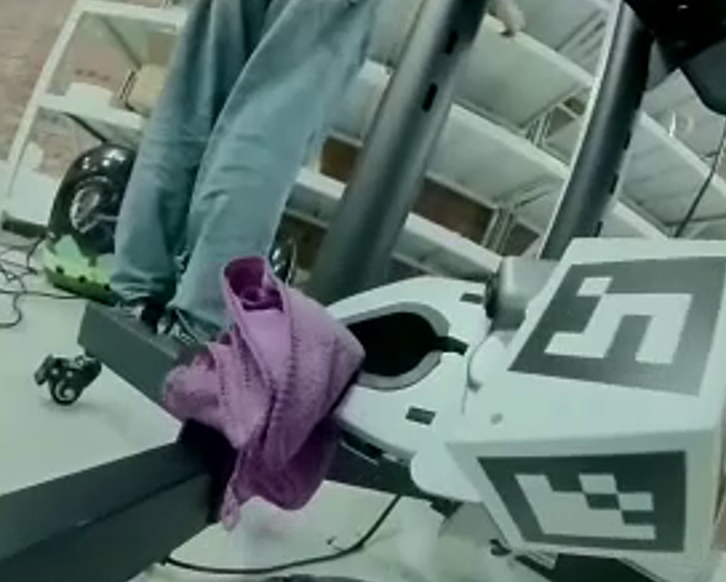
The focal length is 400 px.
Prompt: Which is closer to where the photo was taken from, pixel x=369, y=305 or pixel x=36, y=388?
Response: Pixel x=369, y=305.

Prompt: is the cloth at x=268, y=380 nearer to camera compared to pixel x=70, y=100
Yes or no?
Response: Yes.

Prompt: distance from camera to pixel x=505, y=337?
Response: ~14.6 cm.

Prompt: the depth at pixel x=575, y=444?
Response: ~8.8 cm.

